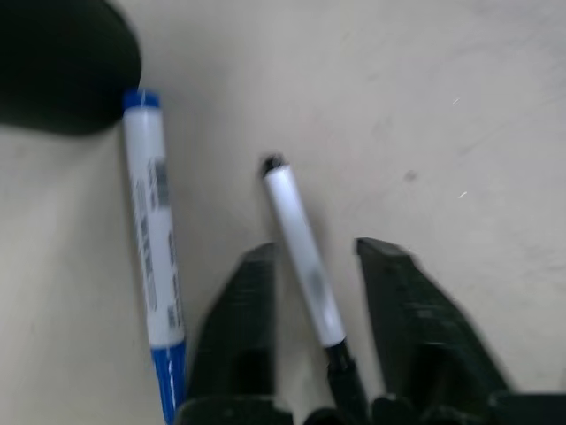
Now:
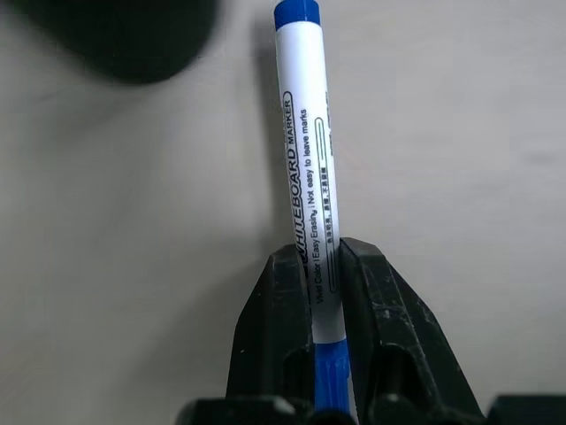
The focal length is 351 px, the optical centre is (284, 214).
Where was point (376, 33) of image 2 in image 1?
[288, 70]
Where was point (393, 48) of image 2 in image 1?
[304, 81]
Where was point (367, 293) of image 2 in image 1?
on the gripper
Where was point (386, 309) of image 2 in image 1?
on the gripper
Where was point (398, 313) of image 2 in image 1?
on the gripper
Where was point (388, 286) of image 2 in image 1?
on the gripper
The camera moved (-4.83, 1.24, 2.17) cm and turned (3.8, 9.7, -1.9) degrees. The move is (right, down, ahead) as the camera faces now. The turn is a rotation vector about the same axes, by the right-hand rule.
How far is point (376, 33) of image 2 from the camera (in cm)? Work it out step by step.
Match in image 1: (288, 70)
Lens distortion: small
Corrected for the turn = (288, 70) rotated by (-3.8, -9.7, 1.9) degrees = (233, 94)
Disparity in x = 233 - 376 = -143 px
Pixels from centre = 233 - 284 = -51 px
Depth = (focal length * move right - pixels from centre * move ahead) / disparity = (351 * (-4.83) - (-51) * 2.17) / (-143) = (-1695.33 - (-110.67)) / (-143) = -1584.66 / (-143) = 11.1 cm
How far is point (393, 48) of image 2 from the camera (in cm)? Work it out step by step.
Match in image 1: (304, 81)
Lens distortion: small
Corrected for the turn = (304, 81) rotated by (-3.8, -9.7, 1.9) degrees = (249, 106)
Disparity in x = 249 - 393 = -144 px
Pixels from centre = 249 - 284 = -35 px
Depth = (focal length * move right - pixels from centre * move ahead) / disparity = (351 * (-4.83) - (-35) * 2.17) / (-144) = (-1695.33 - (-75.95)) / (-144) = -1619.38 / (-144) = 11.2 cm
